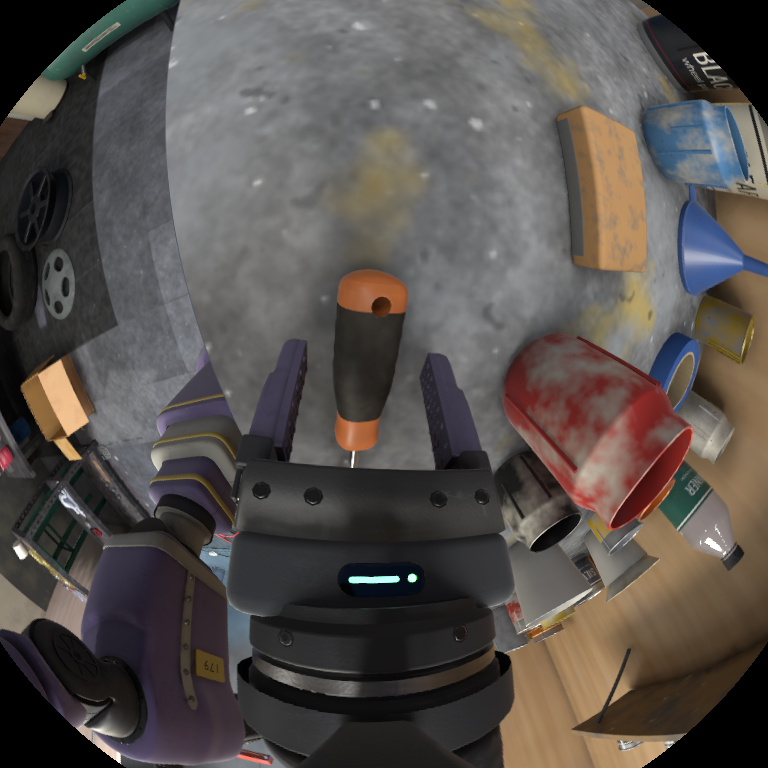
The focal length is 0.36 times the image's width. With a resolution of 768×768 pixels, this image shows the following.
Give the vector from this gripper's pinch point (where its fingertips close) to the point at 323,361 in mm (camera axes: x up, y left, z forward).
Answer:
(1, 26, 27)

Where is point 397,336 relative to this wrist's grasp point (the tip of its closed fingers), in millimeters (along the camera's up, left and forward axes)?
(10, -14, -1)

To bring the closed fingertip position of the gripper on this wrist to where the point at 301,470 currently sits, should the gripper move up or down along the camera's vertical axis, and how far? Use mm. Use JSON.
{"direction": "down", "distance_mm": 33}

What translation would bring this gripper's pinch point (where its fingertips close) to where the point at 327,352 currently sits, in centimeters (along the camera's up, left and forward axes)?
(0.6, 2.4, 2.5)

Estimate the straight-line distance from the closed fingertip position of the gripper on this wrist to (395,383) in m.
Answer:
0.045

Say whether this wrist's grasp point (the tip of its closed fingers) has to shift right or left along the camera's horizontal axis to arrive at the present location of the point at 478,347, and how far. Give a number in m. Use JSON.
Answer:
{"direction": "right", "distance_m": 0.067}

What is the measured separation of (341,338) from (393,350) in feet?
0.083

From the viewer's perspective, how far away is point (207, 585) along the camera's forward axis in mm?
282

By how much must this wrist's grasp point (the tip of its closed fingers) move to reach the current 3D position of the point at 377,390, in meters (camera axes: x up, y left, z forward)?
(-0.015, -0.005, 0.009)

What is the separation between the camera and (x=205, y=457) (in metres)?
0.428

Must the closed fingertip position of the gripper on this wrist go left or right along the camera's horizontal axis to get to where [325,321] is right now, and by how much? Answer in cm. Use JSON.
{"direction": "left", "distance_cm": 2.4}

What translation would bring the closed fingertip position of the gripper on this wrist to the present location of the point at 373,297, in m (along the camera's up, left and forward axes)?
(0.025, -0.004, -0.016)

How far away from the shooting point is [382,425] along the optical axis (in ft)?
0.601

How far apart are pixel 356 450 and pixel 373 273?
0.099 metres

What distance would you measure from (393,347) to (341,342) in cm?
2.4

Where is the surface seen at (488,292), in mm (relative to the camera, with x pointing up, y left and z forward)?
(54, -62, 151)

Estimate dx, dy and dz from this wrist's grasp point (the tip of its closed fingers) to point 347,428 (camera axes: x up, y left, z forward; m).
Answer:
(-0.036, 0.012, 0.022)

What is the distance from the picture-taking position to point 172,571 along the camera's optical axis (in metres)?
0.226

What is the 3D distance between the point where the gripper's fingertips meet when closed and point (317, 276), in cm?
5.2

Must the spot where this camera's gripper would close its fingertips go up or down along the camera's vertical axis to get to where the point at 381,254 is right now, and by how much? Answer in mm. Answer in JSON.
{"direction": "up", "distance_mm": 56}
